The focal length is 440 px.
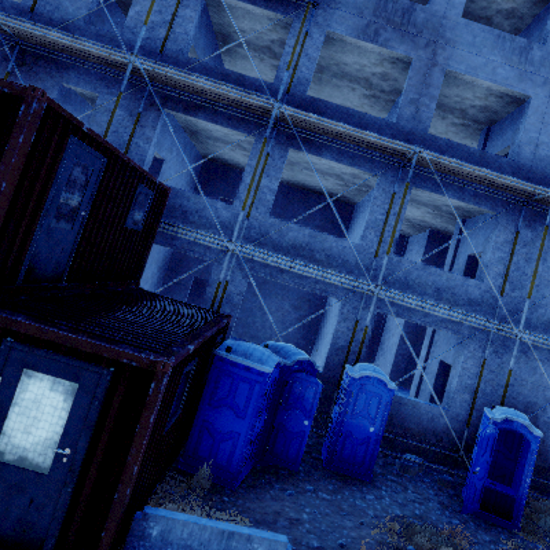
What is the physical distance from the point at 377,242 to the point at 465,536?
757 cm

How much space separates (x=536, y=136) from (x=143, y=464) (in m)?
14.1

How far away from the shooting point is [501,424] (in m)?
10.1

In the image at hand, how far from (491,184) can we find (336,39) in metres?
7.23

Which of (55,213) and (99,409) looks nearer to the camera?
(99,409)

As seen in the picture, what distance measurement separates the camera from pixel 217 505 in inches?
305

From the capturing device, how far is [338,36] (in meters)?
13.4

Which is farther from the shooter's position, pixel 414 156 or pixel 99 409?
pixel 414 156

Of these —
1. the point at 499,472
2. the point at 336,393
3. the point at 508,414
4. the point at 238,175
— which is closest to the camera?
the point at 508,414

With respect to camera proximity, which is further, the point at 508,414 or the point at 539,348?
the point at 539,348

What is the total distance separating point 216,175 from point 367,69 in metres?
8.91

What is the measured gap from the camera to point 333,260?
13242 millimetres

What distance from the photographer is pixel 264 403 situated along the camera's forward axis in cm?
873

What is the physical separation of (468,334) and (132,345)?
10716mm

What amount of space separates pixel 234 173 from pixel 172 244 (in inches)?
353

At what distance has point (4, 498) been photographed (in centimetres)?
539

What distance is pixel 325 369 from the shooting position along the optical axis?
13255 millimetres

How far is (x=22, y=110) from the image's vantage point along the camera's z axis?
531cm

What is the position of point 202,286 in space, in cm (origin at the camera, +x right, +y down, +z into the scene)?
(-396, 54, 2540)

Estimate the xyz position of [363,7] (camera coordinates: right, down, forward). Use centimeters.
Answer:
(285, -855, 1319)

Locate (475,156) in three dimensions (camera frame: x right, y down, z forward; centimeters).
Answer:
(632, -377, 1311)

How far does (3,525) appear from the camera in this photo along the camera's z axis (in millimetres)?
5392

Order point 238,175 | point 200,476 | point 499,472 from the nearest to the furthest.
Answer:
point 200,476, point 499,472, point 238,175
